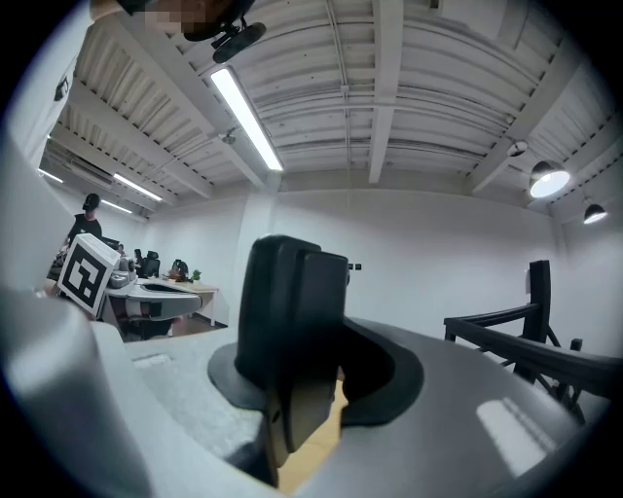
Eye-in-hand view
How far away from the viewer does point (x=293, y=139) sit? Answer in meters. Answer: ~1.692 m.
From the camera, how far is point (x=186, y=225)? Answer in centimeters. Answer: ~269.1 cm.
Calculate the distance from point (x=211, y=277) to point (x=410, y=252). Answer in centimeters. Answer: ~323.6 cm.
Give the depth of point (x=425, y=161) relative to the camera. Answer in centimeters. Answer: ~171.8 cm.
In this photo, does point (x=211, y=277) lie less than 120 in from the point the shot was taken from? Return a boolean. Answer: True
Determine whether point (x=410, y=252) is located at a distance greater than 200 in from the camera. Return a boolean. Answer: False
